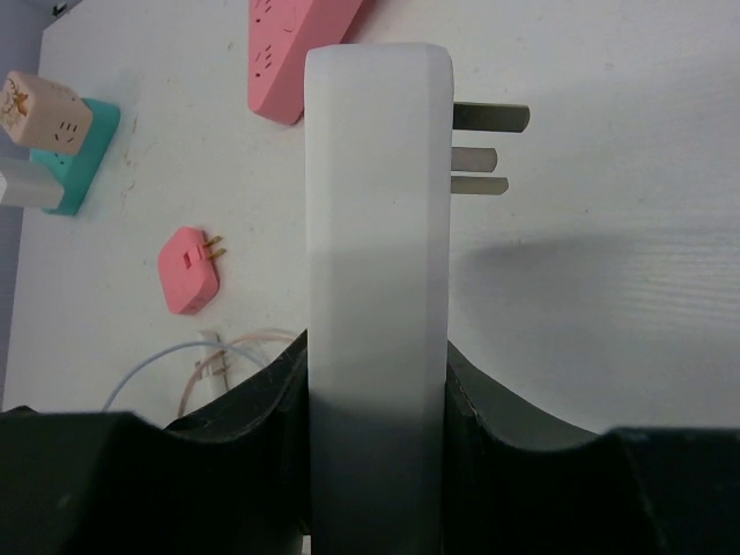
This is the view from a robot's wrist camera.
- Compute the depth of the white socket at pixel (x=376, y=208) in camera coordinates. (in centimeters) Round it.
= 9
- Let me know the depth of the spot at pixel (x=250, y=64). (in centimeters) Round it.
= 32
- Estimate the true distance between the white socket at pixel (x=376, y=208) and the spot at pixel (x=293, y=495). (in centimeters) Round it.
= 6
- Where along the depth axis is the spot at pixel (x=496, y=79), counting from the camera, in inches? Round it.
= 10
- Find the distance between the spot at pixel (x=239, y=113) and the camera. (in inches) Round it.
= 15
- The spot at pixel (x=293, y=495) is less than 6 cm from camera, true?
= no
